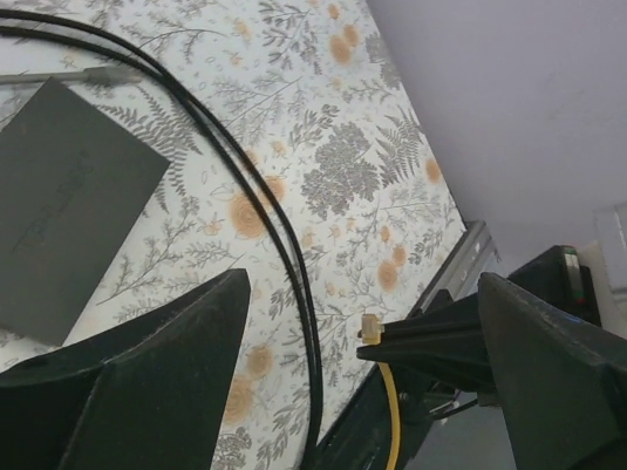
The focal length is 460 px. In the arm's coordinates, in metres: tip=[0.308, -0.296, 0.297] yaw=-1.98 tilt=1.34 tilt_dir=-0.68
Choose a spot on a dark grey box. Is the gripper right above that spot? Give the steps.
Dark grey box: at (79, 179)
Where the gripper would land: (64, 334)
Offset right in the image ≈ -0.020 m (measured in the arm's xy plane; from this camera angle, the point appears right of the landing spot)
Offset up in the image ≈ 0.102 m
Image right, in the arm's axes = (cos(yaw), sin(yaw)) = (cos(-1.98), sin(-1.98)) = (-0.398, -0.917)
Image up, in the arm's axes = (-sin(yaw), cos(yaw)) = (0.917, -0.398)
Move = offset right · image right + offset up · image up = -0.020 · (-0.398, -0.917) + 0.102 · (0.917, -0.398) = (0.101, -0.022) m
New position = tip + move = (0.308, -0.296) + (0.101, -0.022) = (0.409, -0.318) m
Distance to move = √(0.101² + (-0.022)²) = 0.103 m
Lined up (within 0.02 m)? 0.103 ≥ 0.02, so no
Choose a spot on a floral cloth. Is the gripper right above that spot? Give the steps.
Floral cloth: at (261, 25)
Where the gripper would land: (64, 334)
Offset right in the image ≈ 0.120 m
Offset up in the image ≈ 0.345 m
Image right, in the arm's axes = (cos(yaw), sin(yaw)) = (cos(-1.98), sin(-1.98)) = (-0.398, -0.917)
Image up, in the arm's axes = (-sin(yaw), cos(yaw)) = (0.917, -0.398)
Move = offset right · image right + offset up · image up = 0.120 · (-0.398, -0.917) + 0.345 · (0.917, -0.398) = (0.269, -0.247) m
New position = tip + move = (0.308, -0.296) + (0.269, -0.247) = (0.577, -0.543) m
Distance to move = √(0.269² + (-0.247)²) = 0.365 m
Lined up (within 0.02 m)? 0.365 ≥ 0.02, so no
